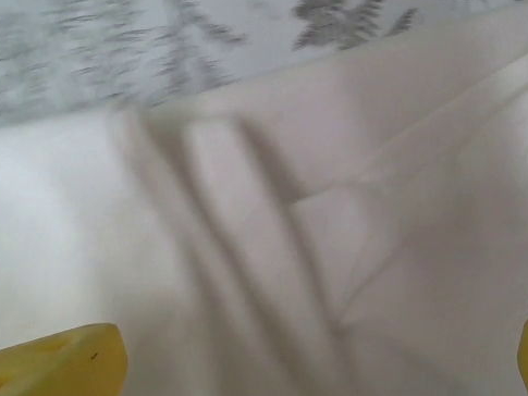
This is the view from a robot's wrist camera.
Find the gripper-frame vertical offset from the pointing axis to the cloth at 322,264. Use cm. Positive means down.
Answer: 4
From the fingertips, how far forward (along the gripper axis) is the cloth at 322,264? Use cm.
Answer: 8
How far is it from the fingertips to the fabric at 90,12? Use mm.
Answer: 134
